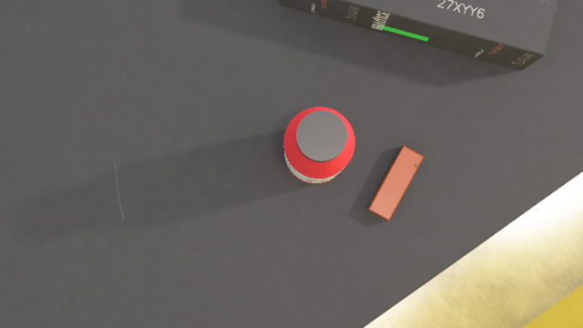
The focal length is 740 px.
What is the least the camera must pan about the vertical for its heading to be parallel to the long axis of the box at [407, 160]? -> 30°
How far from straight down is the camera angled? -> 4°
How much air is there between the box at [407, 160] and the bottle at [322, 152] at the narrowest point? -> 3 centimetres
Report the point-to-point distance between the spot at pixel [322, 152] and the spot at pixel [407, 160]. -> 13 centimetres
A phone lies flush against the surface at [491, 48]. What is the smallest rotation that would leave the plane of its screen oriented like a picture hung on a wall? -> 0°
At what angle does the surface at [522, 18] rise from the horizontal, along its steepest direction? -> 0°
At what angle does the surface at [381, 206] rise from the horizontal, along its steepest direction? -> 0°
